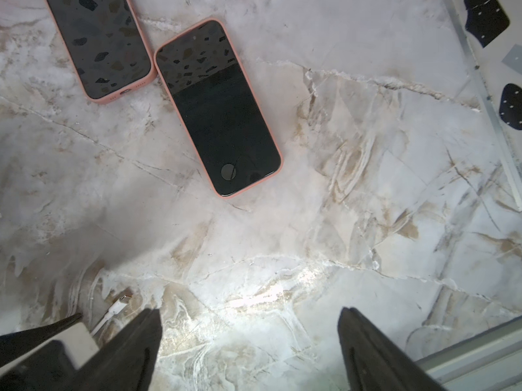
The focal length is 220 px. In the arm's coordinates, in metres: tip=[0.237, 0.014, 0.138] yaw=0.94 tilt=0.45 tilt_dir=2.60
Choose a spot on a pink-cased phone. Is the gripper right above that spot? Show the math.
Pink-cased phone: at (208, 19)
Where the gripper would land: (258, 245)
Error right in the picture ~ -0.047 m
Error up in the picture ~ 0.202 m
Picture right, in the arm's axes = (cos(yaw), sin(yaw)) = (cos(0.94), sin(0.94)) = (0.590, 0.808)
Picture up, in the arm's axes = (-sin(yaw), cos(yaw)) = (-0.808, 0.590)
Move = error right * picture right + error up * picture up = -0.047 * (0.590, 0.808) + 0.202 * (-0.808, 0.590) = (-0.191, 0.081) m
New position = tip + move = (0.237, 0.014) + (-0.191, 0.081) = (0.046, 0.095) m
Length of the move = sqrt((-0.191)**2 + 0.081**2) = 0.207 m
Lined up (within 0.02 m)? 0.207 >= 0.02, so no
